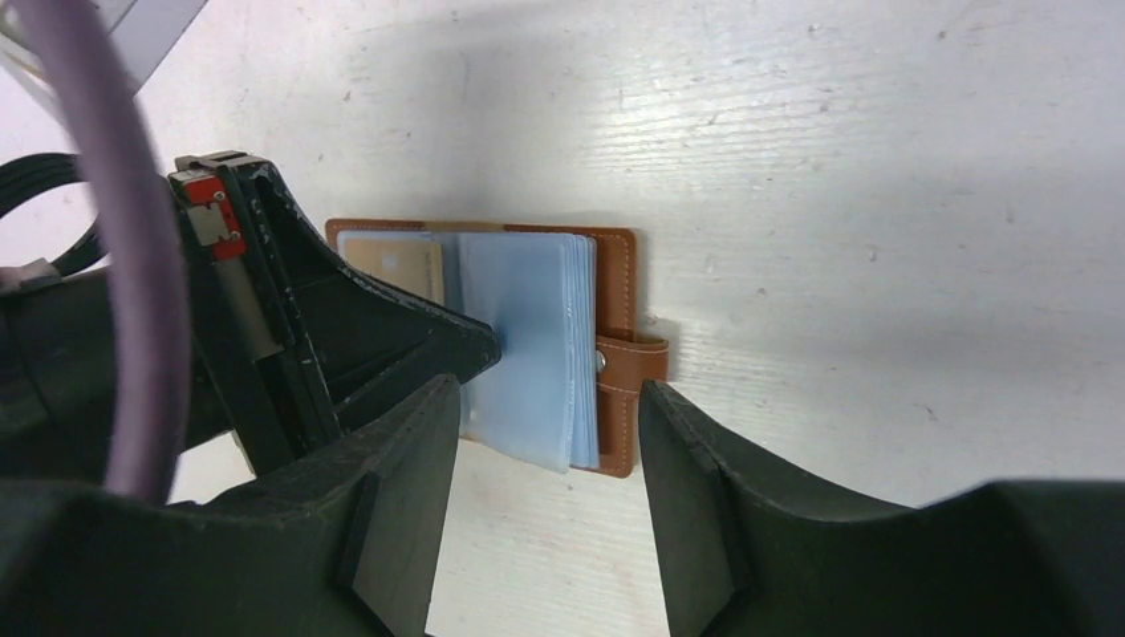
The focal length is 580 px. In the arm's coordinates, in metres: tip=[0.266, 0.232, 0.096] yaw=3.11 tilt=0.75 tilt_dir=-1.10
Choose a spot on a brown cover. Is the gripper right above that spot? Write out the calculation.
Brown cover: at (634, 352)
Going straight down, the gripper lands at: (644, 314)
Error right in the image ≈ 0.000 m
Error up in the image ≈ -0.012 m
Image right, in the arm's axes = (cos(yaw), sin(yaw)) = (cos(3.11), sin(3.11)) = (-1.000, 0.032)
Image up, in the arm's axes = (-sin(yaw), cos(yaw)) = (-0.032, -1.000)
Move = error right × image right + error up × image up = 0.000 × (-1.000, 0.032) + (-0.012) × (-0.032, -1.000) = (0.000, 0.012) m
New position = tip + move = (0.266, 0.232) + (0.000, 0.012) = (0.266, 0.244) m
Distance to move = √(0.000² + 0.012²) = 0.012 m
Lined up (within 0.02 m)? 0.012 < 0.02, so yes
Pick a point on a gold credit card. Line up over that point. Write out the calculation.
Gold credit card: at (399, 262)
Going straight down, the gripper lands at: (644, 314)
Error right in the image ≈ -0.111 m
Error up in the image ≈ 0.017 m
Image right, in the arm's axes = (cos(yaw), sin(yaw)) = (cos(3.11), sin(3.11)) = (-1.000, 0.032)
Image up, in the arm's axes = (-sin(yaw), cos(yaw)) = (-0.032, -1.000)
Move = error right × image right + error up × image up = -0.111 × (-1.000, 0.032) + 0.017 × (-0.032, -1.000) = (0.110, -0.021) m
New position = tip + move = (0.266, 0.232) + (0.110, -0.021) = (0.376, 0.211) m
Distance to move = √(0.110² + (-0.021)²) = 0.112 m
Lined up before moving (within 0.02 m)? 0.112 ≥ 0.02, so no
